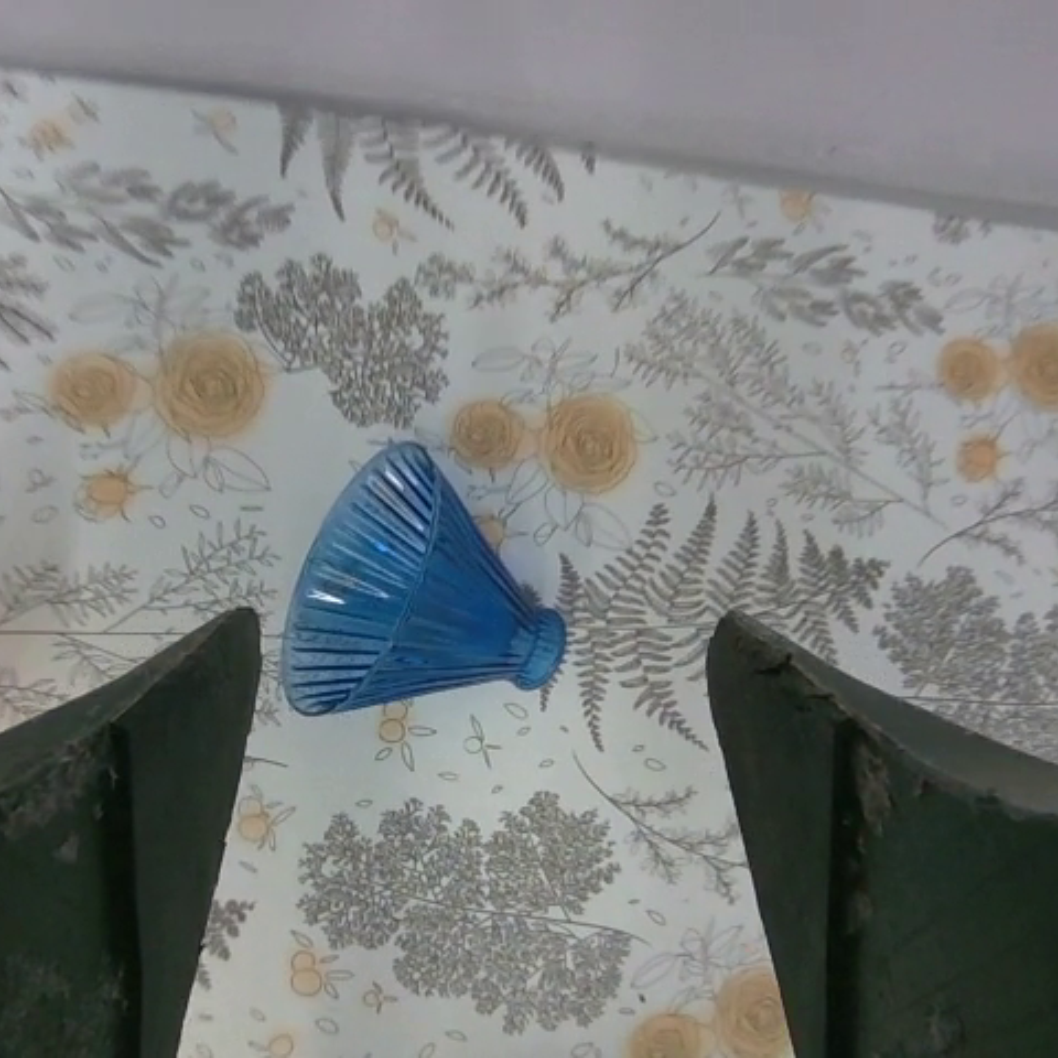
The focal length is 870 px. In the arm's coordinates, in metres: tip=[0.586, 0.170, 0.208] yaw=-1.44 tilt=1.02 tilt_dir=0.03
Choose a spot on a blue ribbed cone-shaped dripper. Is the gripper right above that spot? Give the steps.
Blue ribbed cone-shaped dripper: pixel (406, 607)
Going straight down, the gripper lands at: (421, 638)
Offset right in the image ≈ -0.005 m
Offset up in the image ≈ 0.010 m
Image right, in the arm's axes = (cos(yaw), sin(yaw)) = (cos(-1.44), sin(-1.44)) = (0.130, -0.991)
Image up, in the arm's axes = (-sin(yaw), cos(yaw)) = (0.991, 0.130)
Move = offset right × image right + offset up × image up = -0.005 × (0.130, -0.991) + 0.010 × (0.991, 0.130) = (0.009, 0.006) m
Target = tip + move = (0.586, 0.170) + (0.009, 0.006) = (0.595, 0.176) m
Length of the move = √(0.009² + 0.006²) = 0.011 m
Lined up (within 0.02 m)? 0.011 < 0.02, so yes
